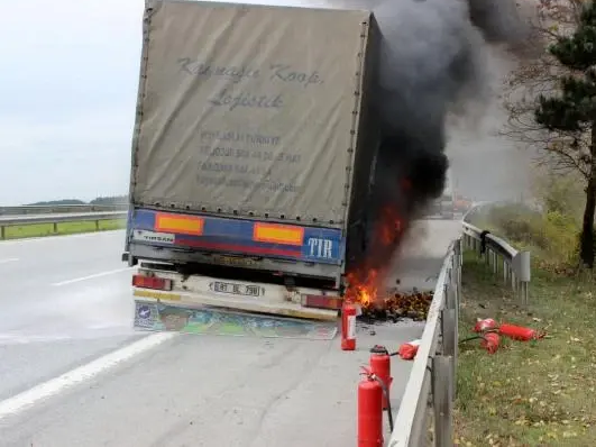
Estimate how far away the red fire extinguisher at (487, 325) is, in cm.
848.4
